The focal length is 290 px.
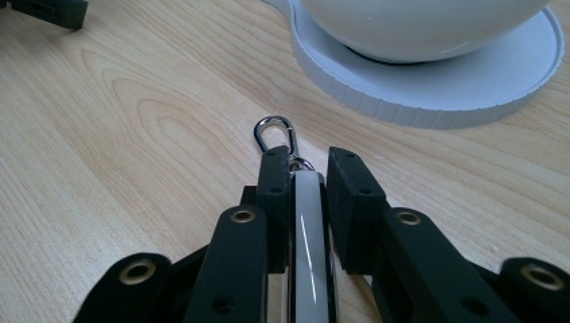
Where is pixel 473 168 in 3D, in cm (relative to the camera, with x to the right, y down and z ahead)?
(9.7, 0.4, 14.8)

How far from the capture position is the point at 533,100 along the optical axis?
170 millimetres

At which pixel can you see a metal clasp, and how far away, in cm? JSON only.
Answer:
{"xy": [274, 135], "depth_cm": 16.4}

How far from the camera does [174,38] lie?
0.212m

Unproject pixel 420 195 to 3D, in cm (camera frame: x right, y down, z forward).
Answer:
(6.6, 1.7, 14.2)

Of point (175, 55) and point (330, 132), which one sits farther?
point (175, 55)

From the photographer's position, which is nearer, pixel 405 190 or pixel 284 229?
pixel 284 229

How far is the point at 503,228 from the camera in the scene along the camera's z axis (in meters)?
0.132

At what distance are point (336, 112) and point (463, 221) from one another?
8.5 centimetres

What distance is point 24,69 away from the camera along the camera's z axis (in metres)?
0.201

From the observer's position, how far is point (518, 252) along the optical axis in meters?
0.126

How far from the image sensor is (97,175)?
6.09 inches

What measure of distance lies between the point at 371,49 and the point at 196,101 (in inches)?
4.13

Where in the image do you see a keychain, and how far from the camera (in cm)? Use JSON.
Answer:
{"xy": [305, 222], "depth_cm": 9.1}

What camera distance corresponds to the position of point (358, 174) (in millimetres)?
84

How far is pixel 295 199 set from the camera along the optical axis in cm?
9.8

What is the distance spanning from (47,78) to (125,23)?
69mm

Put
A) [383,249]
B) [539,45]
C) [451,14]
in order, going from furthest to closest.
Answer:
[539,45] > [451,14] > [383,249]

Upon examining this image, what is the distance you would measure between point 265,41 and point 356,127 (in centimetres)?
9.5
